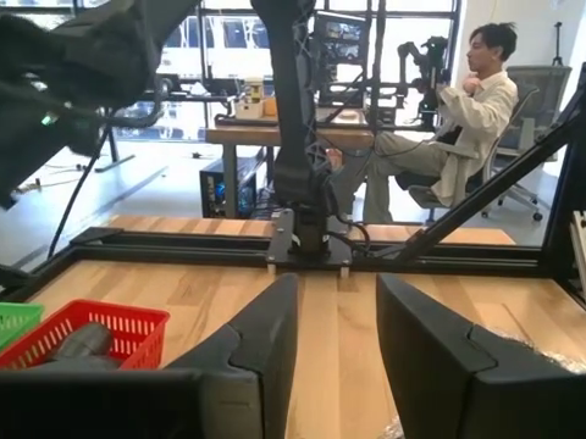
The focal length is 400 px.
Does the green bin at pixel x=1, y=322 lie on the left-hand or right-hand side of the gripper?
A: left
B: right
A
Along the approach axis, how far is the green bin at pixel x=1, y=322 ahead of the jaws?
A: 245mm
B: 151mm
A
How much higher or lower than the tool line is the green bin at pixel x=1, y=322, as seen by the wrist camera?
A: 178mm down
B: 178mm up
A
